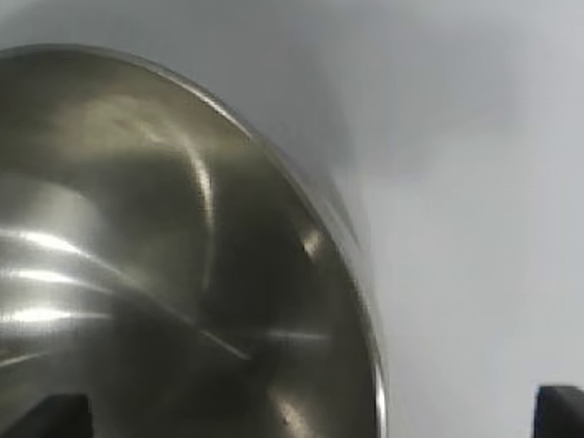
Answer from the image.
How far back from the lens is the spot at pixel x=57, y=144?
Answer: 31.3 centimeters
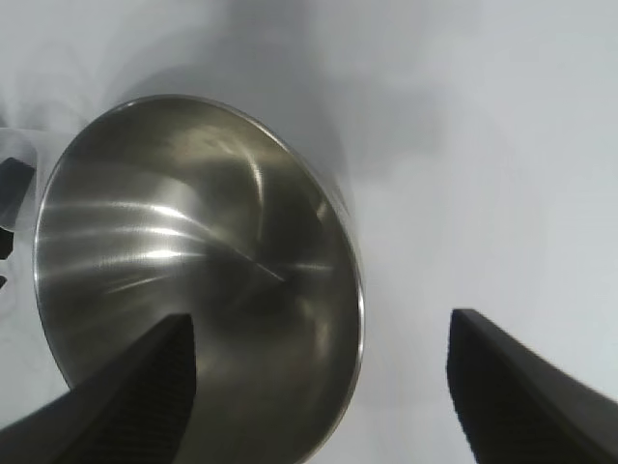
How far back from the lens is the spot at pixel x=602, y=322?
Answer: 27.3 centimeters
